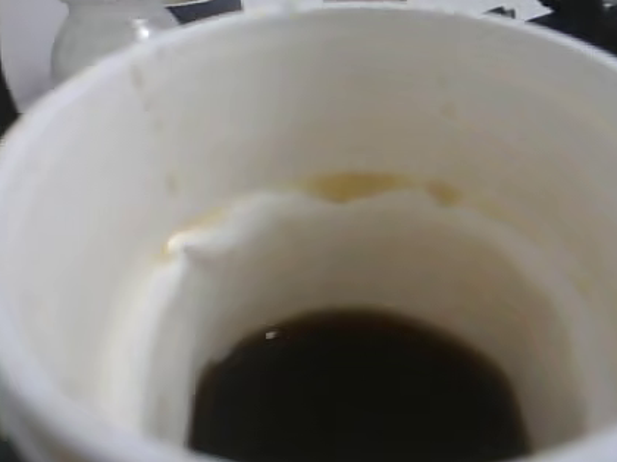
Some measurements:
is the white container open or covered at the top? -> open
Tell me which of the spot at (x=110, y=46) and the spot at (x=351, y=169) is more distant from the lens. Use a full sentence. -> Between the spot at (x=351, y=169) and the spot at (x=110, y=46), the one that lies farther from the camera is the spot at (x=110, y=46).
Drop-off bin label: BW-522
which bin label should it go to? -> BW-522
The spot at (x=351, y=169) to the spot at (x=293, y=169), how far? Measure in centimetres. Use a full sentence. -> Measured in 3D, the distance from the spot at (x=351, y=169) to the spot at (x=293, y=169) is 0.9 cm.
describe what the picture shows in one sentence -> A blurry close-up looking down into a white, round container with dark liquid at the bottom and brownish stains on its inner wall, with a clear glass-like object partly visible behind it.
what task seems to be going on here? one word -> inspecting
